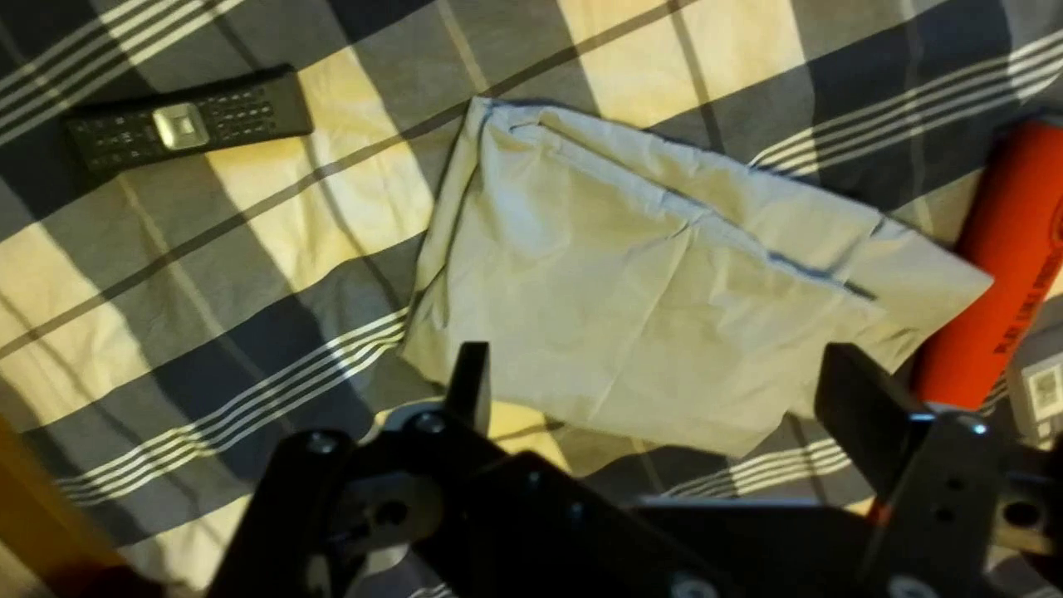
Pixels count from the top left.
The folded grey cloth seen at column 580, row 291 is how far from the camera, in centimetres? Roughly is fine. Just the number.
55

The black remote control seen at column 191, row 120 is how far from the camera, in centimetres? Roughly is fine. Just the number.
48

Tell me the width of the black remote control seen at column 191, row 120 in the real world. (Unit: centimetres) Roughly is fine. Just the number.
5

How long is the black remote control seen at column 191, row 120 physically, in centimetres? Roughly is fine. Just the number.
19

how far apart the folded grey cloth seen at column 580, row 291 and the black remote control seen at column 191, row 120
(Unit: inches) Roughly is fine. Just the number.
14

